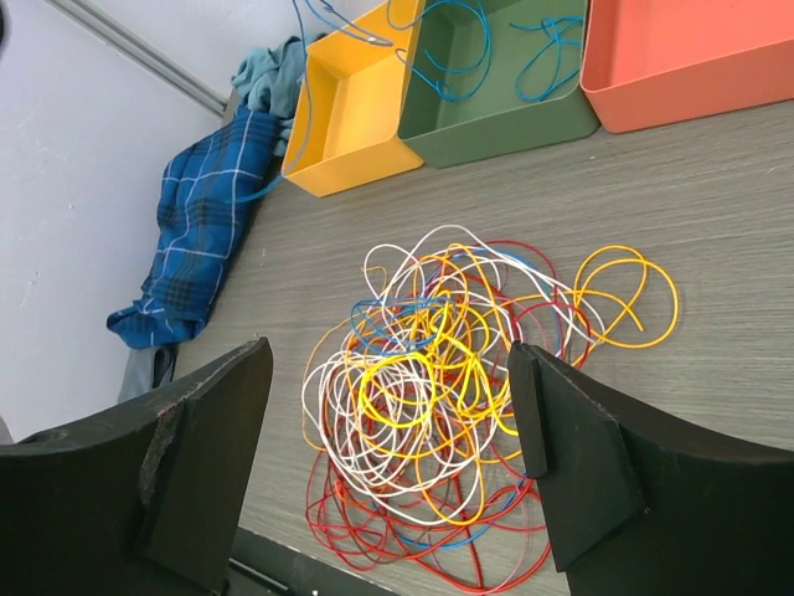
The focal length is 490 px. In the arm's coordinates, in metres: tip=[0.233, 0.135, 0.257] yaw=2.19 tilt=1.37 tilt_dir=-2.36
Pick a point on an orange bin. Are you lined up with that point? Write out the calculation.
Orange bin: pixel (665, 81)
Spot straight below the gripper: (618, 447)
Offset right in the image ~ 0.088 m
Offset up in the image ~ 0.228 m
Image right, in the arm's axes = (cos(yaw), sin(yaw)) = (cos(2.19), sin(2.19)) = (-0.580, 0.814)
Image up, in the arm's axes = (-sin(yaw), cos(yaw)) = (-0.814, -0.580)
Move = offset right * image right + offset up * image up = 0.088 * (-0.580, 0.814) + 0.228 * (-0.814, -0.580) = (-0.237, -0.061) m
Goal = tip + move = (0.233, 0.135) + (-0.237, -0.061) = (-0.004, 0.074) m
Distance to move = sqrt((-0.237)**2 + (-0.061)**2) = 0.245 m
Lined up (within 0.02 m)? 0.245 >= 0.02, so no
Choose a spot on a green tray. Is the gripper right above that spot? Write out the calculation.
Green tray: pixel (486, 124)
Spot straight below the gripper: (618, 447)
Offset right in the image ~ -0.047 m
Offset up in the image ~ 0.267 m
Image right, in the arm's axes = (cos(yaw), sin(yaw)) = (cos(2.19), sin(2.19)) = (-0.580, 0.814)
Image up, in the arm's axes = (-sin(yaw), cos(yaw)) = (-0.814, -0.580)
Move = offset right * image right + offset up * image up = -0.047 * (-0.580, 0.814) + 0.267 * (-0.814, -0.580) = (-0.190, -0.193) m
Goal = tip + move = (0.233, 0.135) + (-0.190, -0.193) = (0.043, -0.058) m
Distance to move = sqrt((-0.190)**2 + (-0.193)**2) = 0.271 m
Lined up (within 0.02 m)? 0.271 >= 0.02, so no
